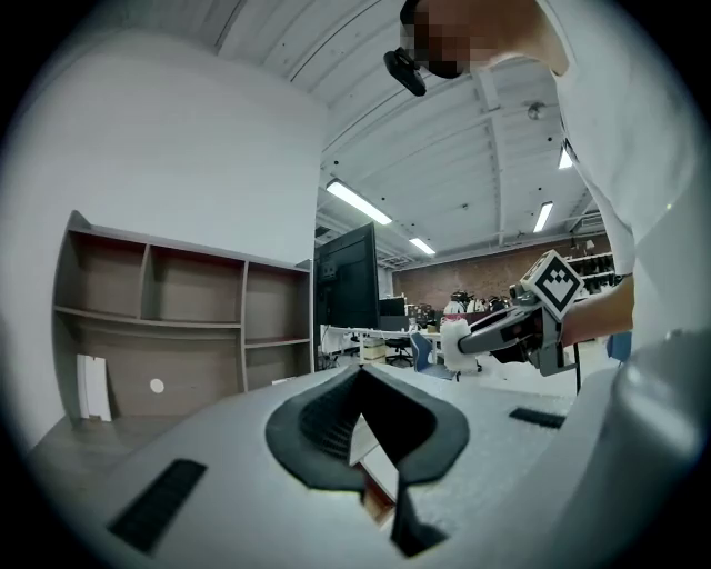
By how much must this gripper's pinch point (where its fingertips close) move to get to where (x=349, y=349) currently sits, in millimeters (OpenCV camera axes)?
(-191, 1783, 4236)

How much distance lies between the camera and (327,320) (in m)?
1.309

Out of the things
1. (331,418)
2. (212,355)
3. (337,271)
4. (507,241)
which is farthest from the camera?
(507,241)

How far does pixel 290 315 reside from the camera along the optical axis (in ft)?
2.365

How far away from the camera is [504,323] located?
17.2 centimetres

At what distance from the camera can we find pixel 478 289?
410.3 cm

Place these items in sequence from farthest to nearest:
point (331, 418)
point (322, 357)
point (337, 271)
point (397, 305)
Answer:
point (397, 305) → point (322, 357) → point (337, 271) → point (331, 418)

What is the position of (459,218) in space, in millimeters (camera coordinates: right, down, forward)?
(2175, -1343, 3080)

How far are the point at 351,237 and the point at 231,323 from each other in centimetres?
96.5

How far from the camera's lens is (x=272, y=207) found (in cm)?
70.3

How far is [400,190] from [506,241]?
12.286ft

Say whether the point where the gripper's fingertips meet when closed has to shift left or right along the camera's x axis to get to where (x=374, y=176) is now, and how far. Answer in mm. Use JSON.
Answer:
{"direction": "right", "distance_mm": 257}

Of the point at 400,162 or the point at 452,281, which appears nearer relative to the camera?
the point at 400,162

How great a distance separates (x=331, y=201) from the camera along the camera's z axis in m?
2.582

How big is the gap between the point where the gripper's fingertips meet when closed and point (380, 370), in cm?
1.5

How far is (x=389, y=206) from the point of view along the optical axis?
9.291 ft

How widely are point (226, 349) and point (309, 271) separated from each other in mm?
444

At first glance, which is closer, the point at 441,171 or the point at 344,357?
the point at 441,171

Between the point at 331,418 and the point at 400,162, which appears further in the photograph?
the point at 400,162

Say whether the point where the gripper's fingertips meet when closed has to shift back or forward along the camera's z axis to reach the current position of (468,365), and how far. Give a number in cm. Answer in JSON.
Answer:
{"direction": "forward", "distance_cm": 9.7}

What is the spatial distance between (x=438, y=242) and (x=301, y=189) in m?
4.395

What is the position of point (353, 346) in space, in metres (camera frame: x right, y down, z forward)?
(-0.062, 1.756, 4.390)

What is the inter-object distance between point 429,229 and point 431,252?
2.312 ft

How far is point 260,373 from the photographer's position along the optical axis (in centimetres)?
57.7

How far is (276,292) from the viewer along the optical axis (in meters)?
0.685

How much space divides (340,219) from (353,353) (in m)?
3.207

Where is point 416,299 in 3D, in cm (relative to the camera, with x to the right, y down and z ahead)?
(191.1, 56.2, 514.7)
